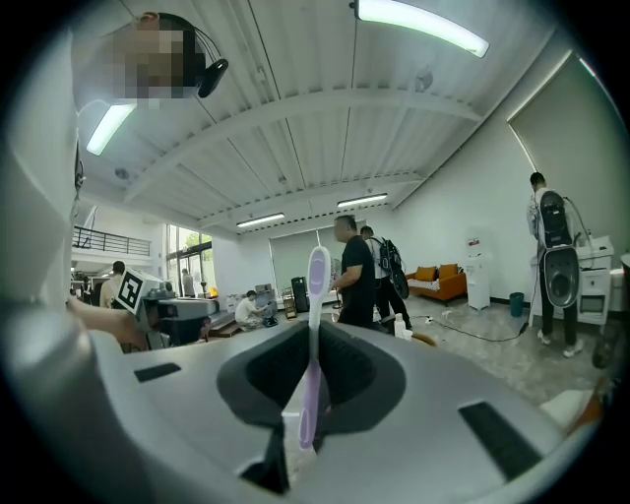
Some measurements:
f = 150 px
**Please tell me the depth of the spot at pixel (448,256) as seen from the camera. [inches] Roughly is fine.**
103in

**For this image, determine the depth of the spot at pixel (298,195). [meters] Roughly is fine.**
3.02m

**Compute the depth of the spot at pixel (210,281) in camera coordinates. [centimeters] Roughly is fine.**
528cm

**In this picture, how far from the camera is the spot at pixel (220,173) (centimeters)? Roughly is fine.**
196cm

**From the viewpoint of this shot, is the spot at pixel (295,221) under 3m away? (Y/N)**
N

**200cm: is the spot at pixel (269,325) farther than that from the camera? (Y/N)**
Y

